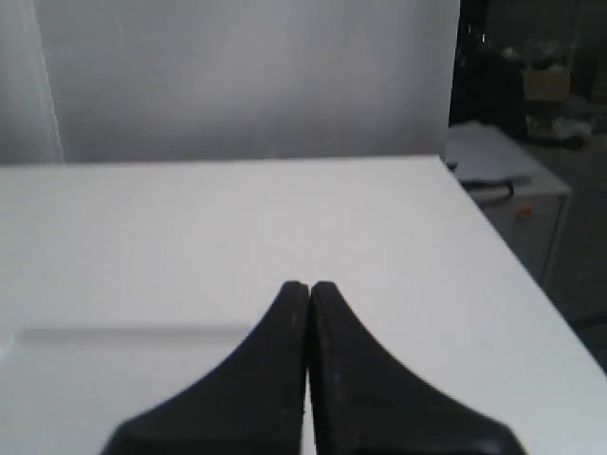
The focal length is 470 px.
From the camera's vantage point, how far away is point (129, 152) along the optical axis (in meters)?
0.809

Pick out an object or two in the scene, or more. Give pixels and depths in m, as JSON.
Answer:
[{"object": "grey wall", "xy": [247, 76], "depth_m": 0.768}]

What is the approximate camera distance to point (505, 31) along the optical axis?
12.129ft

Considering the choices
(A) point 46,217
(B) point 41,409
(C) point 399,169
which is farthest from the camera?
(C) point 399,169

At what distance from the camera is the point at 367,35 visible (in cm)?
75.0

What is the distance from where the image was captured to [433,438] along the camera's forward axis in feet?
0.172

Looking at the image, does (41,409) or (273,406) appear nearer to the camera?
(273,406)

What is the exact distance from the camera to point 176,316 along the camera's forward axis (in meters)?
0.423

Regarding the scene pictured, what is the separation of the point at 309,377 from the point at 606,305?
181.9 centimetres

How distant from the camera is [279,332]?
0.290 ft

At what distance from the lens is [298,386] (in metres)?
0.071

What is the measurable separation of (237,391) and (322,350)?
23 mm

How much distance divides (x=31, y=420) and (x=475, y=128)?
1233 millimetres

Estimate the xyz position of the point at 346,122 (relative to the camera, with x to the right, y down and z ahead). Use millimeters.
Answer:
(77, -151, 815)

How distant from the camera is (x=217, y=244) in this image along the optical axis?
1.724 ft

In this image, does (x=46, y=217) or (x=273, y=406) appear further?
(x=46, y=217)

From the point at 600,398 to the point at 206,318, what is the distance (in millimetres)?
317

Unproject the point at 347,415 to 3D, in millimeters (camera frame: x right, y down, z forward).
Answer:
(6, 26, 59)
